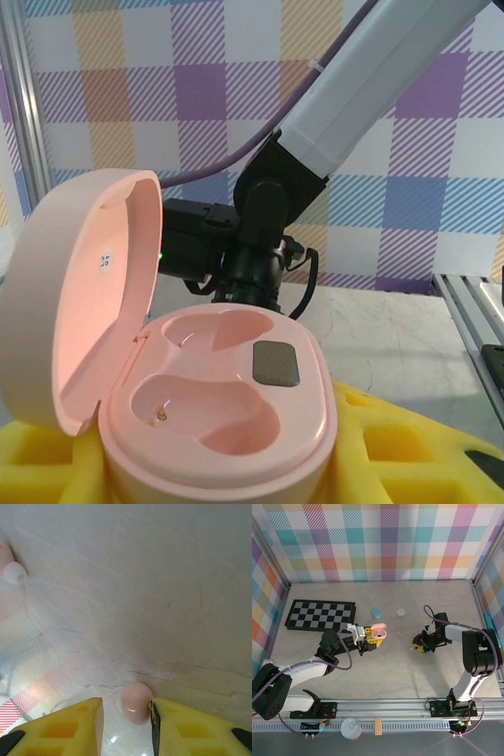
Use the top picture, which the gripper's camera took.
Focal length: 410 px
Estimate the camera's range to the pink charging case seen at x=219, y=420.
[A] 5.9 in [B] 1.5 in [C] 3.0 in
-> C
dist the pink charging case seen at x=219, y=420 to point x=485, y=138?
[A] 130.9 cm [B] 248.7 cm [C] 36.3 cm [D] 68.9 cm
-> D
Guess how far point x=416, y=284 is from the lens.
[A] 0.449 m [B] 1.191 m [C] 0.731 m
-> C
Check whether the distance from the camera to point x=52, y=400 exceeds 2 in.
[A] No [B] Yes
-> B
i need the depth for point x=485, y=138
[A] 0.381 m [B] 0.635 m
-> B
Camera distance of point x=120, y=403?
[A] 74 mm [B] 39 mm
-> A
